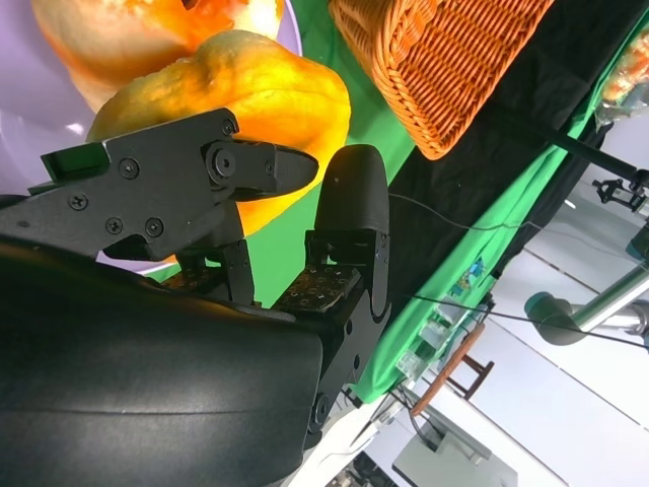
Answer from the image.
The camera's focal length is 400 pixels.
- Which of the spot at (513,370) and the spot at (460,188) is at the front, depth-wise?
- The spot at (460,188).
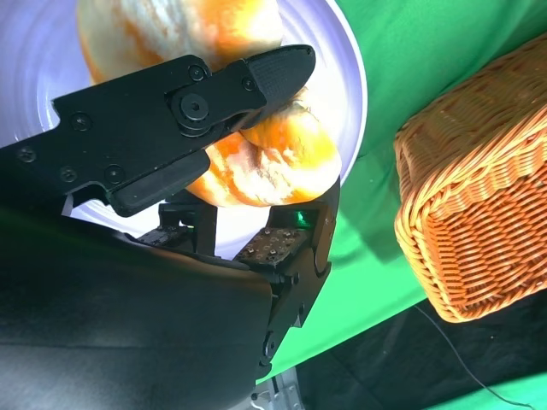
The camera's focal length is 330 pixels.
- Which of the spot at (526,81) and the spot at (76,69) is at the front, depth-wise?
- The spot at (76,69).
